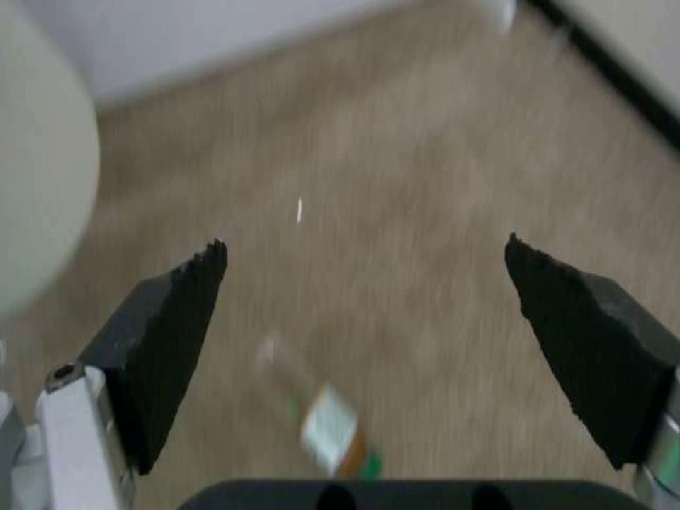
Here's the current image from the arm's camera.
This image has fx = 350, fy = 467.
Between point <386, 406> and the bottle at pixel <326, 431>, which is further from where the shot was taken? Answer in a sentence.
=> Of the two, the bottle at pixel <326, 431> and point <386, 406>, the farther is point <386, 406>.
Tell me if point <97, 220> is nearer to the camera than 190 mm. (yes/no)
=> no
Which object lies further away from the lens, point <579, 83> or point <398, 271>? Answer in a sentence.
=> Of point <579, 83> and point <398, 271>, the more remote from the camera is point <579, 83>.
